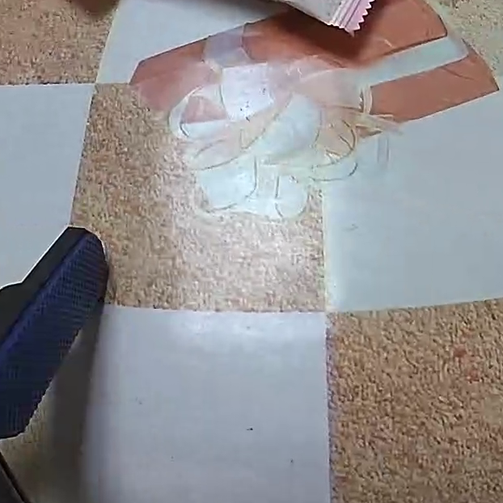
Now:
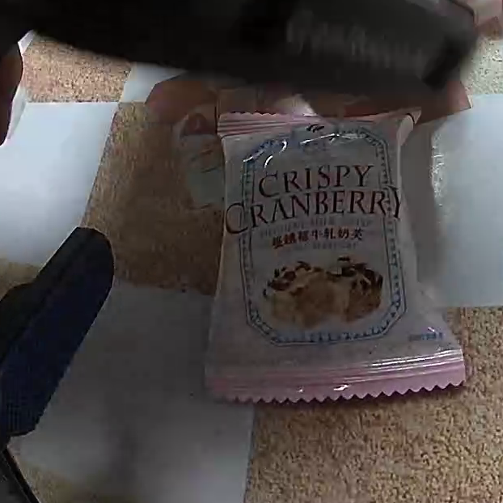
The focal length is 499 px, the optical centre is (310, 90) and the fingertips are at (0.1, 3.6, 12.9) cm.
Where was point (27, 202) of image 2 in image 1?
out of view
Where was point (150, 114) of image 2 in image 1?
[137, 98]
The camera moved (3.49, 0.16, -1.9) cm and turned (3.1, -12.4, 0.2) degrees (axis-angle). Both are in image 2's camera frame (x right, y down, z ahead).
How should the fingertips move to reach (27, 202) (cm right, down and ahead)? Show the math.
Same point in image 1: out of view, so can't triangulate
Depth ≈ 14.8 cm
Right of the camera ≈ -9.7 cm
Down from the camera ≈ 3.8 cm
From the fingertips = (right, down, depth) − fingertips = (-9.7, 3.8, 14.8) − (0.1, 3.6, 12.9) = (-9.8, 0.2, 1.9) cm
Is that point where the fingertips would close? no
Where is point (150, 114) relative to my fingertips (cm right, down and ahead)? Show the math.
Same point in image 1: (137, 98)
Lens distortion: small
Without the rotation = (137, 98) rotated by (-3.1, 12.4, -0.2) degrees = (251, 125)
Parallax in x = 251 − 150 = 101 px
Pixels from centre = 251 − 310 = -59 px
Depth = (focal length × move right − pixels from centre × move ahead) / parallax = (499 × 3.49 − (-59) × (-1.9)) / 101 = (1741.51 − 112.1) / 101 = 1629.41 / 101 = 16.1 cm
Right of the camera ≈ -5.4 cm
Down from the camera ≈ 0.8 cm
From the fingertips = (right, down, depth) − fingertips = (-5.4, 0.8, 16.1) − (0.1, 3.6, 12.9) = (-5.5, -2.8, 3.2) cm
Is that point where the fingertips would close? no
